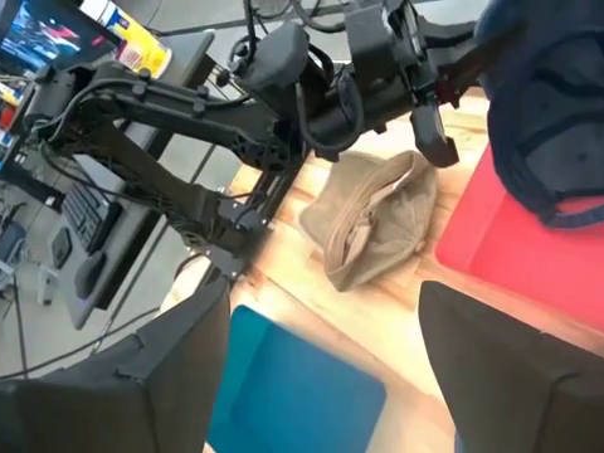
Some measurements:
the bin located at (570, 266) depth estimate: 412 millimeters
point (8, 350) observed depth: 3919 millimeters
point (496, 349)/point (329, 288) farther from lens: Point (329, 288)
point (295, 385) range from camera: 573 millimeters
point (497, 330) distance to camera: 78 millimeters
farther target (point (89, 215), point (520, 253)): Point (89, 215)
